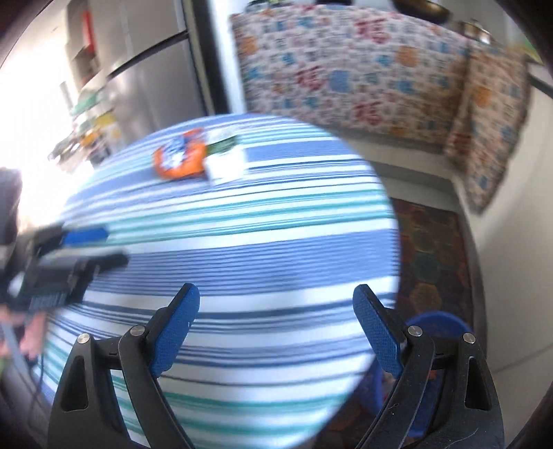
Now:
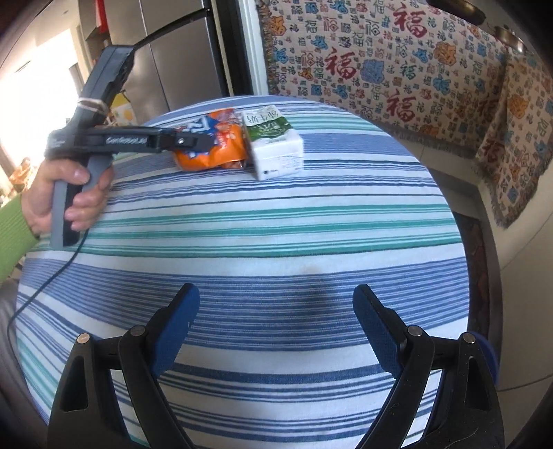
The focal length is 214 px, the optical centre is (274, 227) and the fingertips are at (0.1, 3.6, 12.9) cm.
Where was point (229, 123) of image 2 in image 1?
[197, 142]
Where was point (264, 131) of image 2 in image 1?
[225, 146]
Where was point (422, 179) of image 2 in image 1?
[358, 171]
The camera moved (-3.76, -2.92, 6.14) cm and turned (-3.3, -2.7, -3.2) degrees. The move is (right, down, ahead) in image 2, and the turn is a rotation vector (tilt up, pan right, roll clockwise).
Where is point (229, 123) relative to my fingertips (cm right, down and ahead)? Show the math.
In image 1: (197, 142)
Lens distortion: too large to triangulate
Depth ≈ 21.5 cm
Right of the camera ≈ -5.0 cm
Down from the camera ≈ -11.6 cm
Offset = (right, down, depth) - fingertips = (-5.0, -11.6, 21.5) - (0.1, 3.6, 12.9) = (-5.1, -15.2, 8.6) cm
Would closing now pinch that exact spot? no
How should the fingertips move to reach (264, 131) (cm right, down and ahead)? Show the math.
In image 1: (225, 146)
Lens distortion: too large to triangulate
Depth ≈ 20.2 cm
Right of the camera ≈ -1.0 cm
Down from the camera ≈ -9.9 cm
Offset = (right, down, depth) - fingertips = (-1.0, -9.9, 20.2) - (0.1, 3.6, 12.9) = (-1.1, -13.5, 7.3) cm
Would closing now pinch that exact spot? no
